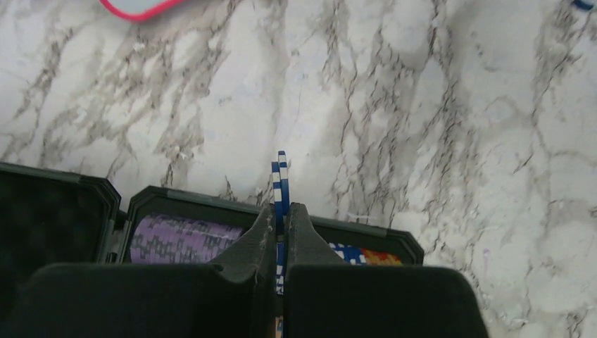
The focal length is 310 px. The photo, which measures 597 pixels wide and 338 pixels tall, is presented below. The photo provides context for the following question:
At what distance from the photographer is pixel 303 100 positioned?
277 mm

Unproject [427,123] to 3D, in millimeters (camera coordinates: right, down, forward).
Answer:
(112, -43, 270)

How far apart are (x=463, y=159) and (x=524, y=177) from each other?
0.05 metres

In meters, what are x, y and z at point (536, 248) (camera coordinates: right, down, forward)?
(0.196, 0.063, 0.251)

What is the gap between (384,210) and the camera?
0.854ft

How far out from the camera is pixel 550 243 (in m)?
0.25

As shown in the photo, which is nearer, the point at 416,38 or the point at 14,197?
the point at 14,197

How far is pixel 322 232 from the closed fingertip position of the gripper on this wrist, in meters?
0.07

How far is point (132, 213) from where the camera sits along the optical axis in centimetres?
21.4

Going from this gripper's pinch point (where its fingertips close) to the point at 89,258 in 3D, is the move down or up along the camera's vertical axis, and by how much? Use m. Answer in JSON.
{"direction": "down", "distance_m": 0.043}

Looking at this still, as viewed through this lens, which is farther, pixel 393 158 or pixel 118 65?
pixel 118 65

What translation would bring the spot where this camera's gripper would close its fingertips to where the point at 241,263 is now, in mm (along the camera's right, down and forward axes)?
(-8, 5, -71)

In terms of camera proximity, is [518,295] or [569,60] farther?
[569,60]

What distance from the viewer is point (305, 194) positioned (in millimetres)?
264

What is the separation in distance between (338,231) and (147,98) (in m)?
0.21

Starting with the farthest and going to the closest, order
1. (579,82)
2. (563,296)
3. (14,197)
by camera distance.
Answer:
(579,82) → (563,296) → (14,197)

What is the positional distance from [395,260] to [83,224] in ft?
0.72

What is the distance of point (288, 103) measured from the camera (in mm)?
277

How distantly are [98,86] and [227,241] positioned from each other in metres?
0.21

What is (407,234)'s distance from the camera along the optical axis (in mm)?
205

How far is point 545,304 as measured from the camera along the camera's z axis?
24.5cm

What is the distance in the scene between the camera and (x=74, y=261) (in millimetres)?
213

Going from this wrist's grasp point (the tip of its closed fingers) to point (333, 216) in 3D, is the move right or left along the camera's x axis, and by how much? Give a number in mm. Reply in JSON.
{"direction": "right", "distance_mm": 35}

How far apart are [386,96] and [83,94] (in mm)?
283

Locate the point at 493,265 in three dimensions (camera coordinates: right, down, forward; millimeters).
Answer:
(159, 77, 251)

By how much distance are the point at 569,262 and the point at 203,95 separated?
345mm

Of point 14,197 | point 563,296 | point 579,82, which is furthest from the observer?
point 579,82
